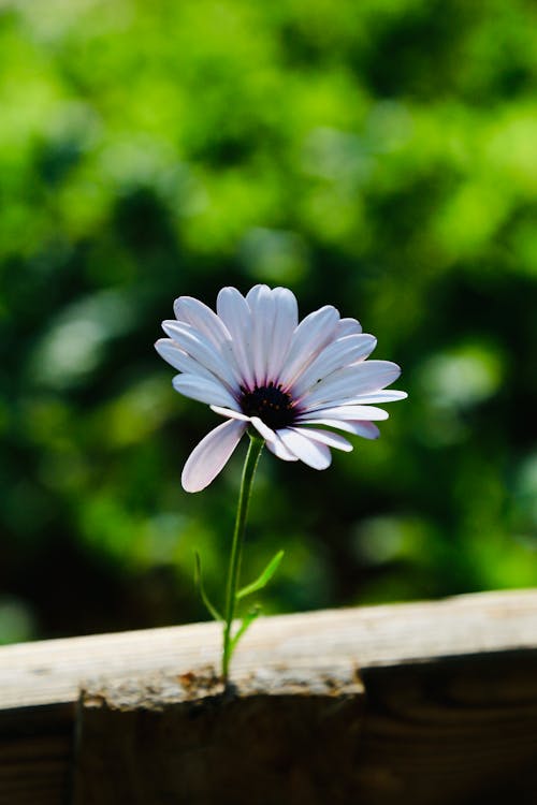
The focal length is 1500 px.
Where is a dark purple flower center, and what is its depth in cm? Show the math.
Position in the image: (269, 405)
Edge pixels: (241, 394), (293, 415)
Span in the image = √((293 − 241)² + (415 − 394)²) = 56 px
True span ≈ 1.3 cm
Depth = focal length × true span / span in the image = 1500 × 1.3 / 56 = 34.8 cm
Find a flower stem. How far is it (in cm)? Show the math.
Position in the image: (237, 547)
Edge pixels: (225, 683), (252, 436)
Span in the image = √((252 − 225)² + (683 − 436)²) = 248 px
True span ≈ 6.0 cm
Depth = focal length × true span / span in the image = 1500 × 6.0 / 248 = 36.3 cm
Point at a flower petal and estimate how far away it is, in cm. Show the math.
Position in the image: (261, 328)
Edge pixels: (260, 385), (261, 286)
Span in the image = √((261 − 260)² + (385 − 286)²) = 99 px
True span ≈ 2.4 cm
Depth = focal length × true span / span in the image = 1500 × 2.4 / 99 = 36.4 cm
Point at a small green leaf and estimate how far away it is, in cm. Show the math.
Position in the image: (202, 589)
Edge pixels: (196, 552), (215, 619)
Span in the image = √((215 − 196)² + (619 − 552)²) = 70 px
True span ≈ 1.8 cm
Depth = focal length × true span / span in the image = 1500 × 1.8 / 70 = 38.6 cm
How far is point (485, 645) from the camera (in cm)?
44.8
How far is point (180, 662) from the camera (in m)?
0.42
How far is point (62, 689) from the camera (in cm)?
41.2
